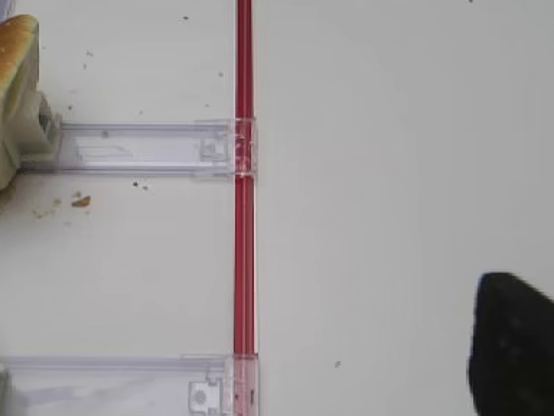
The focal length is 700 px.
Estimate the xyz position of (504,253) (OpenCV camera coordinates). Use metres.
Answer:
(0.117, 0.023, 0.381)

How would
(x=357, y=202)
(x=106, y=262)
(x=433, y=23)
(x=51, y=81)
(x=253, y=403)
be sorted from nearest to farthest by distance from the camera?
(x=253, y=403) → (x=106, y=262) → (x=357, y=202) → (x=51, y=81) → (x=433, y=23)

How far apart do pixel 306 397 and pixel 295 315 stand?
0.039m

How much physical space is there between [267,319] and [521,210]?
152mm

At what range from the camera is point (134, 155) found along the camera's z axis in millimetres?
399

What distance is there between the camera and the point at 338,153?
40.8cm

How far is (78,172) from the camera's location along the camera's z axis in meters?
0.391

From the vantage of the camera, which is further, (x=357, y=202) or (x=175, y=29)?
(x=175, y=29)

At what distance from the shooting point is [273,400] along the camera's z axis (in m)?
0.338

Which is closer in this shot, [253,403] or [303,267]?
[253,403]

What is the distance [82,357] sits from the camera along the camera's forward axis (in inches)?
13.39

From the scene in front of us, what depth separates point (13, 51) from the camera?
0.329 metres

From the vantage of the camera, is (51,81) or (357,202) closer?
(357,202)

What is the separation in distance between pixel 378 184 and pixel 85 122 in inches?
6.87

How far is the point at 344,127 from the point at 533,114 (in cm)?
11.3

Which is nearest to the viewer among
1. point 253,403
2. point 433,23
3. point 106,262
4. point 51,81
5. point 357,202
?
point 253,403

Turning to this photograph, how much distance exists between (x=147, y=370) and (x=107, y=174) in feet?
0.373

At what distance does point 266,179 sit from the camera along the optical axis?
1.299ft

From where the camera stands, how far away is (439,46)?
1.491ft

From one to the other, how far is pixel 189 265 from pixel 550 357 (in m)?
0.281

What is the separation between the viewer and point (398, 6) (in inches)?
18.56

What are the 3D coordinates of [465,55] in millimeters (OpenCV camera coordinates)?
(120, -97, 451)

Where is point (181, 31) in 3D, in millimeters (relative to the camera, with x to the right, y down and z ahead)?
(-63, -116, 451)
